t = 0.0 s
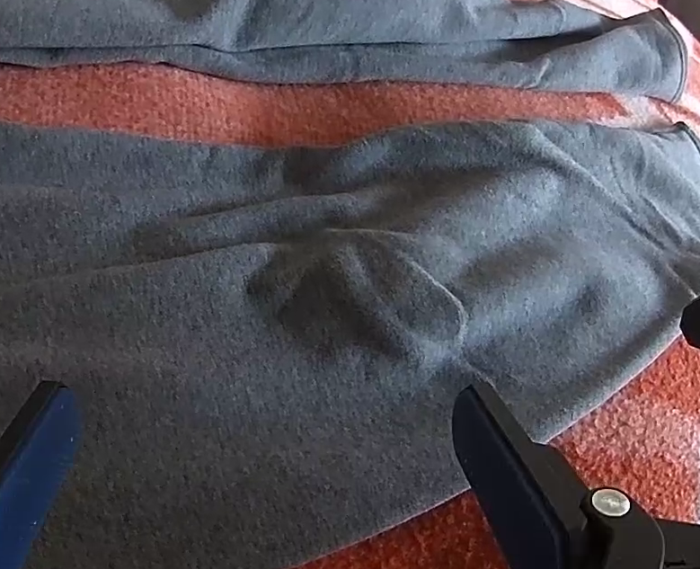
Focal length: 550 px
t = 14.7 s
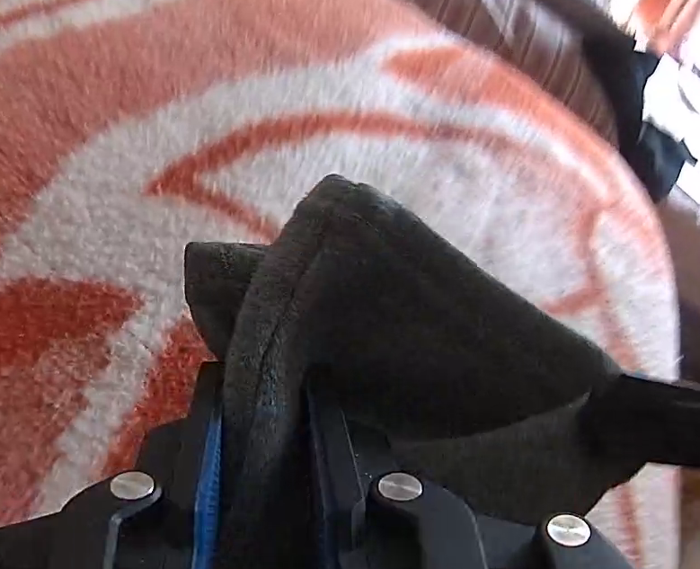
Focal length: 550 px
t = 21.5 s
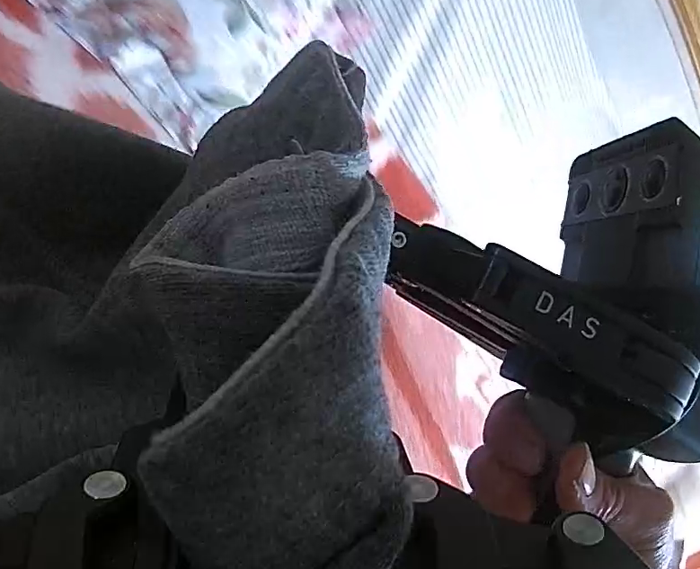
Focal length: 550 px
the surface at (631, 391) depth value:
148 mm
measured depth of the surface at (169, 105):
388 mm
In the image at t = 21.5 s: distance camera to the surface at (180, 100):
402 mm
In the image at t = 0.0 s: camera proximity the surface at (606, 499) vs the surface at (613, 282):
the surface at (606, 499)
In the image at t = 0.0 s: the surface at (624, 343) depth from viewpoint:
252 mm
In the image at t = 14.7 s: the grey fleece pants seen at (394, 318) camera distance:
137 mm
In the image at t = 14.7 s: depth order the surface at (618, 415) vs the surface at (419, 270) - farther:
the surface at (419, 270)
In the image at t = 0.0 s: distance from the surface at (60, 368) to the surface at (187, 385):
45 mm
